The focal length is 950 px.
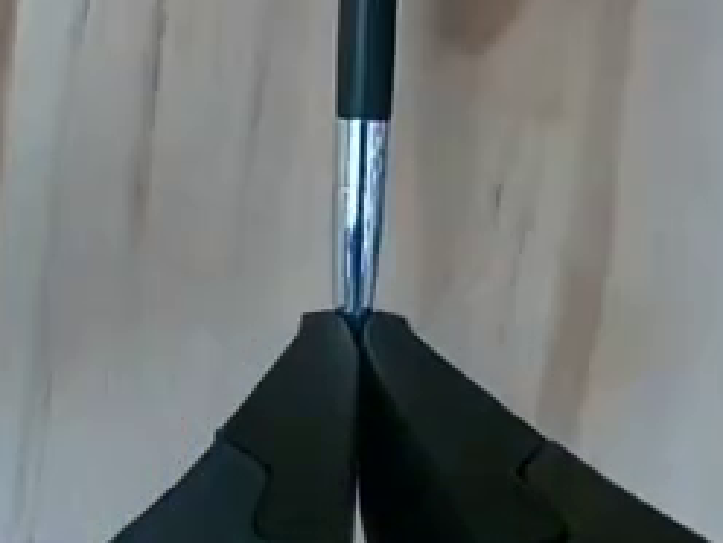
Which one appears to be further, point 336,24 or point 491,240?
point 491,240

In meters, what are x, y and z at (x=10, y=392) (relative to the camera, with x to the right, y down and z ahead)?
(-0.041, 0.014, 0.109)

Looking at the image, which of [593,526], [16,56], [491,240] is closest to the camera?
[593,526]

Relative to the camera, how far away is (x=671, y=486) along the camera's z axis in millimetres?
179

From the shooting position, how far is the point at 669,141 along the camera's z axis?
0.526 ft

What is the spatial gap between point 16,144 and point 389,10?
0.149 ft

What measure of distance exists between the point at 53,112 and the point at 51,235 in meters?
0.014

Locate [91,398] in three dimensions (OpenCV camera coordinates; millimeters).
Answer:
(-33, 15, 115)

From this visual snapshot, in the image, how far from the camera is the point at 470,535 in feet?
0.215

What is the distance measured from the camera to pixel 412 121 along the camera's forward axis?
132mm

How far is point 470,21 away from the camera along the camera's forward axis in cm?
13.4

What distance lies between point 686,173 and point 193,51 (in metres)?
0.092

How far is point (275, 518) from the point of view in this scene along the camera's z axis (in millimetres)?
63

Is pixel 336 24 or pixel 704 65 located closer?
pixel 336 24

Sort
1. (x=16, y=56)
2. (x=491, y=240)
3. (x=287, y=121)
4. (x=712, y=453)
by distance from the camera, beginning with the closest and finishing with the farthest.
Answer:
1. (x=16, y=56)
2. (x=287, y=121)
3. (x=491, y=240)
4. (x=712, y=453)

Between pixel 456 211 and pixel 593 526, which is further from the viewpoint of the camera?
pixel 456 211

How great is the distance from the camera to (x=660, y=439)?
6.87 inches

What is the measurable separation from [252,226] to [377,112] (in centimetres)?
2.4

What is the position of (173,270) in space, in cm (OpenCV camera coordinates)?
(-2.4, 0.0, 11.7)

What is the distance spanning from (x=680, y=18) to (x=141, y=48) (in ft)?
0.304

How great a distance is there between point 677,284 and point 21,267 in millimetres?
112

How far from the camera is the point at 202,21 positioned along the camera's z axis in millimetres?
112

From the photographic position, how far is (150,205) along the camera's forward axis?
0.372 feet
